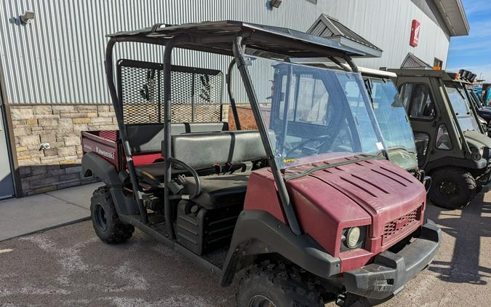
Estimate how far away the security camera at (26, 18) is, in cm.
464.1
